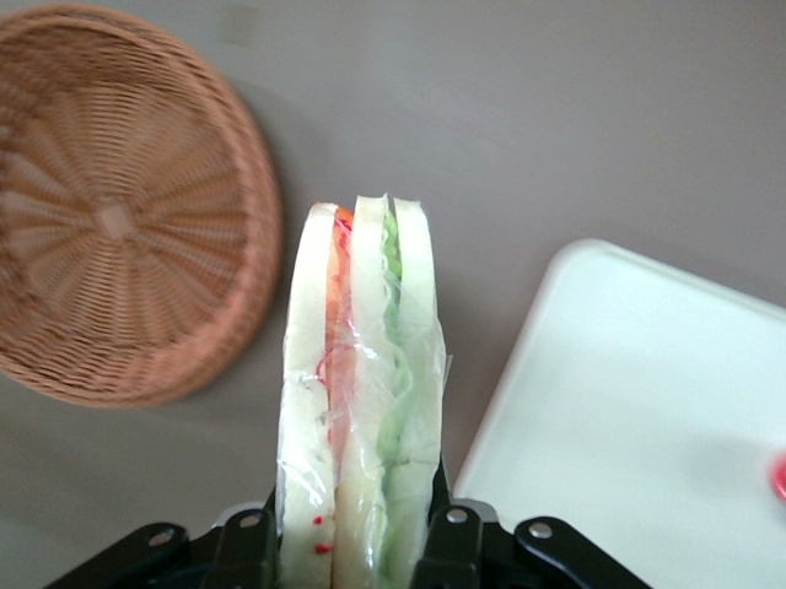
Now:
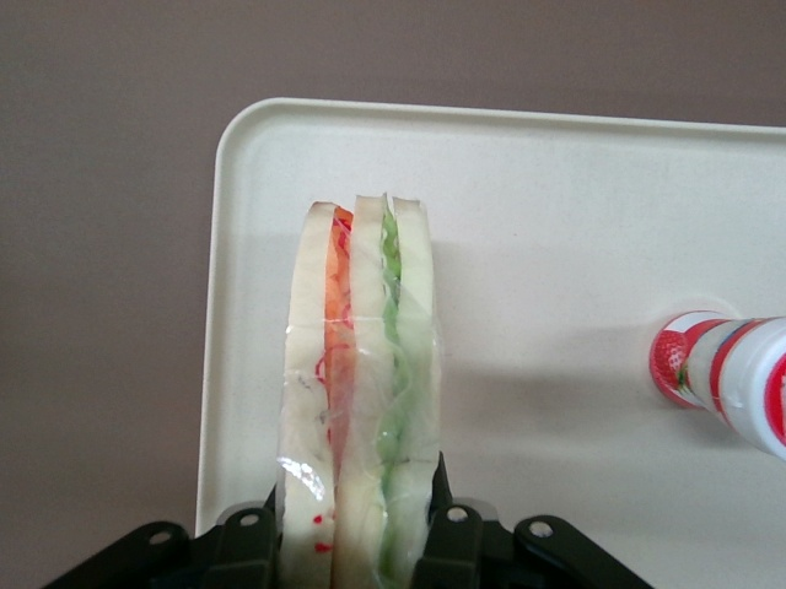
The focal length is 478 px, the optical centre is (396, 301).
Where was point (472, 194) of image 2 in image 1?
[700, 336]
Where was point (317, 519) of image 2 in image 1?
moved
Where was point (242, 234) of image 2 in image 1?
[544, 315]
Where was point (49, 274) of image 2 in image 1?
hidden
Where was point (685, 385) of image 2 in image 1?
out of view
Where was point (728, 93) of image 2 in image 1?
out of view
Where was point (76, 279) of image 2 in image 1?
hidden
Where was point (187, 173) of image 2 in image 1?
[519, 263]
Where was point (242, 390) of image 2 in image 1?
[509, 409]
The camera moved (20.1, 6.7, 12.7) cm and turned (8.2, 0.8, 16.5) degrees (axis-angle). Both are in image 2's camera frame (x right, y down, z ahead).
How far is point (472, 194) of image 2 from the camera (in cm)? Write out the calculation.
Same point in image 1: (700, 336)
Lens distortion: small
Without the rotation = (700, 336) rotated by (-8.2, -0.8, -16.5) degrees = (700, 317)
Shift in x = 700 - 472 = 228 px
Pixels from centre = 700 - 396 = 304 px
Depth = (focal length * move right - pixels from centre * move ahead) / shift = (478 * 20.1 - 304 * 12.7) / 228 = (9607.8 - 3860.8) / 228 = 5747 / 228 = 25.2 cm
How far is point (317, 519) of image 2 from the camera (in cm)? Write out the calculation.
Same point in image 1: it moved, so can't triangulate
Depth ~ 11.8 cm
